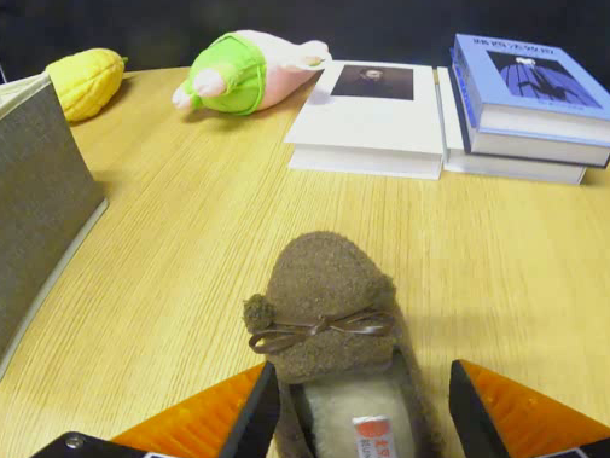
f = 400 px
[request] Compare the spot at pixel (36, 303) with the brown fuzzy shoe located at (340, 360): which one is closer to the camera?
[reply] the brown fuzzy shoe located at (340, 360)
